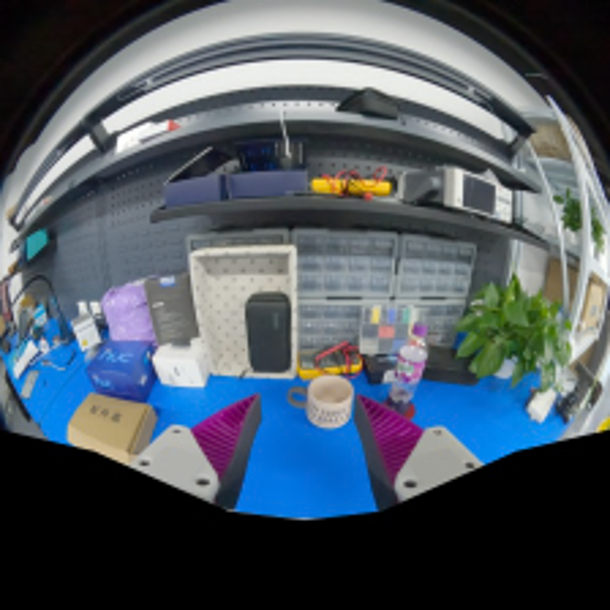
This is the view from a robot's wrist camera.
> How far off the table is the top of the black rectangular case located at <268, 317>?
228 mm
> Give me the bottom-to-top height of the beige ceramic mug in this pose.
88 mm
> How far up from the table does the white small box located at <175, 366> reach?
93 mm
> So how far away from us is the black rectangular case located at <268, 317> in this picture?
556 mm
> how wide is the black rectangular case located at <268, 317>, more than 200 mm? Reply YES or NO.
NO
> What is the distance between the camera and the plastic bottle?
414 mm
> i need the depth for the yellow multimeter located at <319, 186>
475 mm
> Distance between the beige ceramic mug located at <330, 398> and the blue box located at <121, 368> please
533 mm
